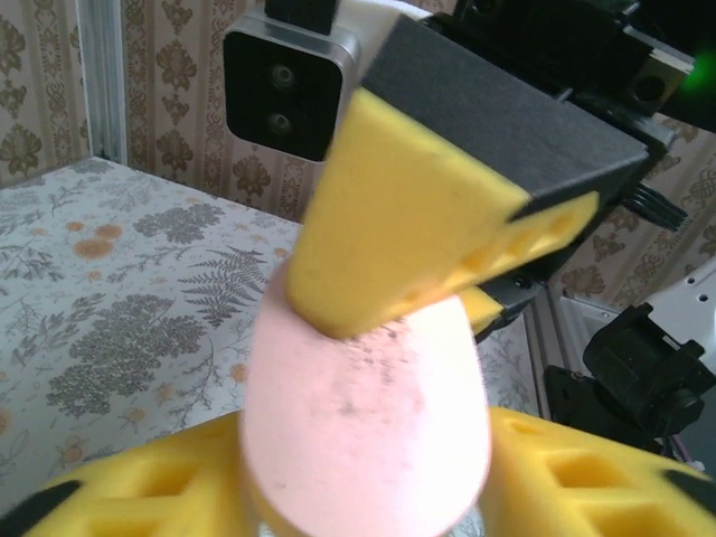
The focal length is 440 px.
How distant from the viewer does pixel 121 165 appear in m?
0.762

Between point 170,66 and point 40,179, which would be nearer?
point 40,179

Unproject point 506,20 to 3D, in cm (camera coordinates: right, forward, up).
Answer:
(3.5, 10.6, 6.1)

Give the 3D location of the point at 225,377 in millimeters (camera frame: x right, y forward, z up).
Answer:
(-125, 398, -99)

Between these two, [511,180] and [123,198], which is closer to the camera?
[511,180]

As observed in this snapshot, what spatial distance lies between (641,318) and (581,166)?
1.191 feet

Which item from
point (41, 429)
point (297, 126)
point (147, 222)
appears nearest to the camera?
point (297, 126)

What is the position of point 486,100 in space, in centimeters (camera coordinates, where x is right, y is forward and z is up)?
(2.1, 7.2, 2.8)

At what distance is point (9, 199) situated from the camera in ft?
1.778

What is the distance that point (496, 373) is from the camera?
49.5 centimetres

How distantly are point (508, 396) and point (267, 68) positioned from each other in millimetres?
428

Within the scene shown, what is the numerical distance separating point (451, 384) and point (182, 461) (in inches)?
1.62

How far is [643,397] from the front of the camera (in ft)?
1.127

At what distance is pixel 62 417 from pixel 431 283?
370mm

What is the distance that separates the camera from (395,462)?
0.055m

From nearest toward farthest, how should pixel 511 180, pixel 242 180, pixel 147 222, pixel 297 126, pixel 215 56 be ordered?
1. pixel 511 180
2. pixel 297 126
3. pixel 147 222
4. pixel 215 56
5. pixel 242 180

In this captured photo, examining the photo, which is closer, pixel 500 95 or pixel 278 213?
pixel 500 95

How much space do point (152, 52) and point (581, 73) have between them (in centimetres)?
73.4

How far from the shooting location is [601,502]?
52 mm

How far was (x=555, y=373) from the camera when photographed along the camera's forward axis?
500 millimetres

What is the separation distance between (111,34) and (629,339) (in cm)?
78.7

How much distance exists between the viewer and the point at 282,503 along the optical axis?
2.03 inches

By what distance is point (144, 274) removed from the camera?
0.487 meters
